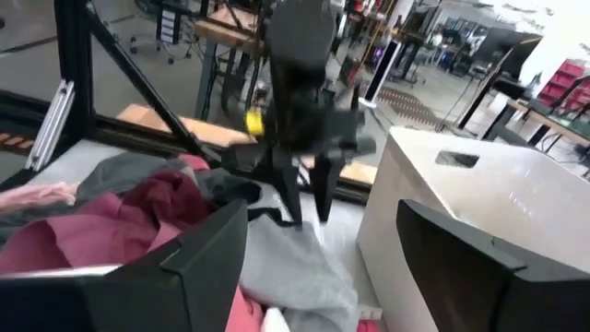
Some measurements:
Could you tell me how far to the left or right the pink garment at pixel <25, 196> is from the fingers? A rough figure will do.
0.32 m to the left

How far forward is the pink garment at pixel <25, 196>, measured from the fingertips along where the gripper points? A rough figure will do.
about 0.21 m

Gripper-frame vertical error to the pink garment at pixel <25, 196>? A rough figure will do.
0.10 m down

